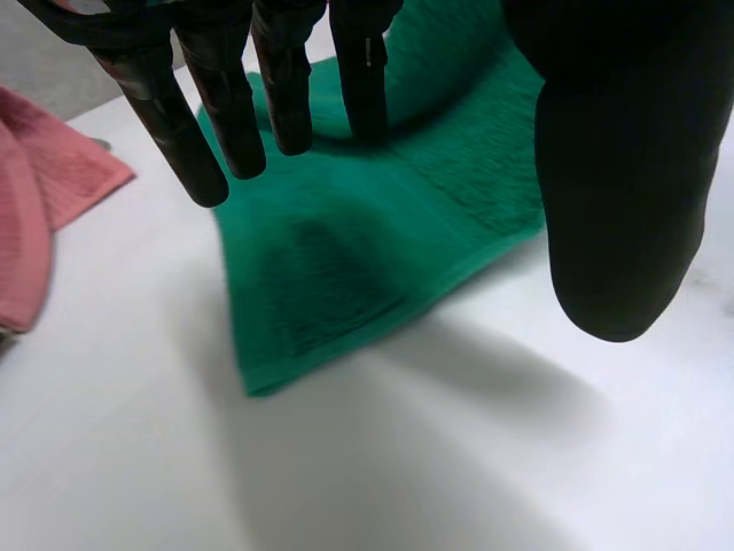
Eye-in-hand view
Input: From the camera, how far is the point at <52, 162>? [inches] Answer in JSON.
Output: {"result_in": 12.9}
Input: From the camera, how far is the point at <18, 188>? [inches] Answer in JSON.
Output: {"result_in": 11.8}
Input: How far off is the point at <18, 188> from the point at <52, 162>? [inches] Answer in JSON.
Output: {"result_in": 1.4}
